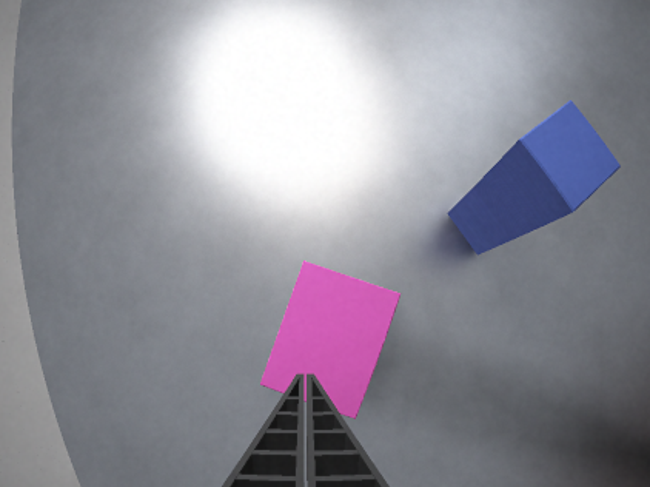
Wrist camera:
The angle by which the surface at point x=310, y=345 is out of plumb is 90 deg.
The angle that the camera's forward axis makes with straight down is 10 deg.
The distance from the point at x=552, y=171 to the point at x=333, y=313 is 15.9 centimeters.
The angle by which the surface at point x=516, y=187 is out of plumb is 0 deg.
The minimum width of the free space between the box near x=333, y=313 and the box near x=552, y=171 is 6.5 centimeters.
